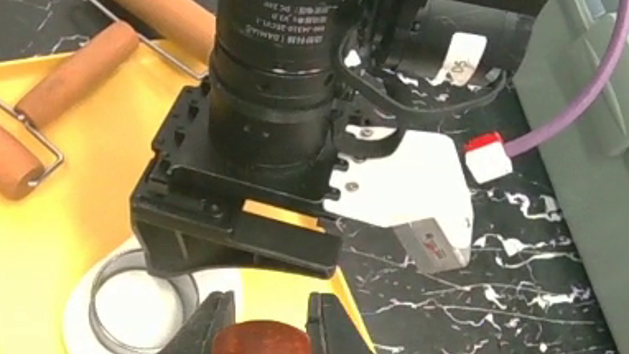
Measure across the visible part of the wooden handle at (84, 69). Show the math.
Actual size: about 8.8 cm
Opposite edges: (28, 117), (133, 29)
Size in the image = sqrt((133 - 28)^2 + (117 - 29)^2) = 137 px
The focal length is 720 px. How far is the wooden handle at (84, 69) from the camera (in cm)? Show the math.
Depth = focal length * actual size / size in the image = 720 * 8.8 / 137 = 46.2 cm
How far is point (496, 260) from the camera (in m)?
0.546
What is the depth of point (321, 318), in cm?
12.1
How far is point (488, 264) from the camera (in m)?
0.542
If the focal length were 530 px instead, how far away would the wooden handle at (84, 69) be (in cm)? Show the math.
Depth = focal length * actual size / size in the image = 530 * 8.8 / 137 = 34.0 cm
